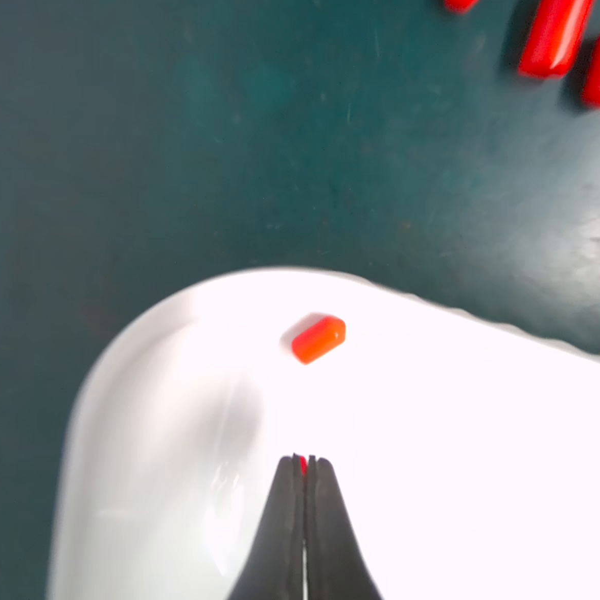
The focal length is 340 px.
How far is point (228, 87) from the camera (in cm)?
11.7
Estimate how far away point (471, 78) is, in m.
0.106
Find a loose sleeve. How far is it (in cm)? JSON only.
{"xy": [318, 339], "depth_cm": 11.7}
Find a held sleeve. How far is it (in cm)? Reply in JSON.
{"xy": [303, 463], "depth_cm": 9.4}
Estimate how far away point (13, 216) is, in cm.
13.7
